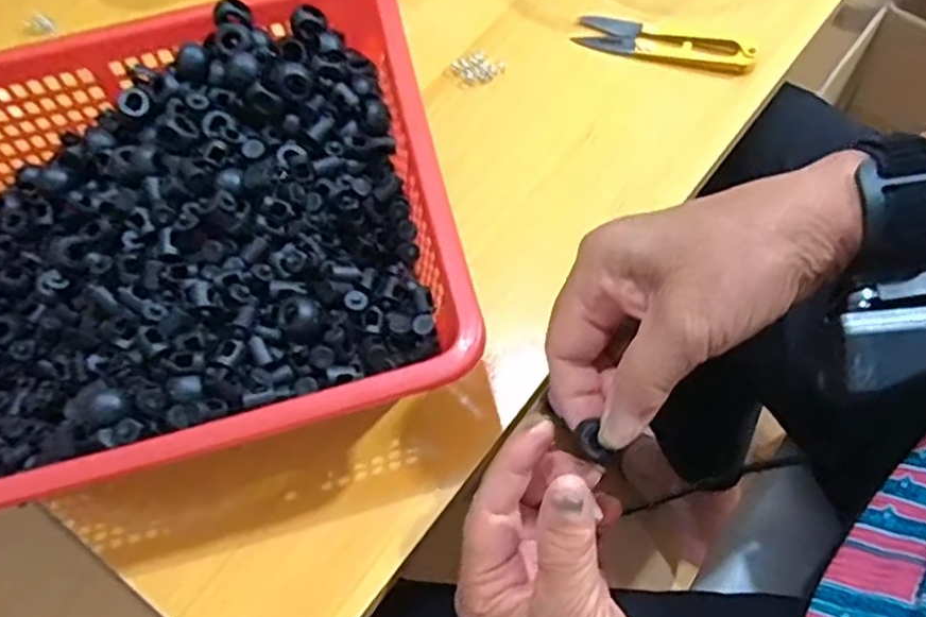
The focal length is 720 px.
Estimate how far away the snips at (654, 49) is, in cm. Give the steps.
Edge pixels: (576, 30), (755, 63)
Real size ≈ 10.8 cm
Size in pixels = √((755 − 576)² + (63 − 30)²) = 182 px
Depth = focal length × real size / size in pixels = 720 × 10.8 / 182 = 42.7 cm
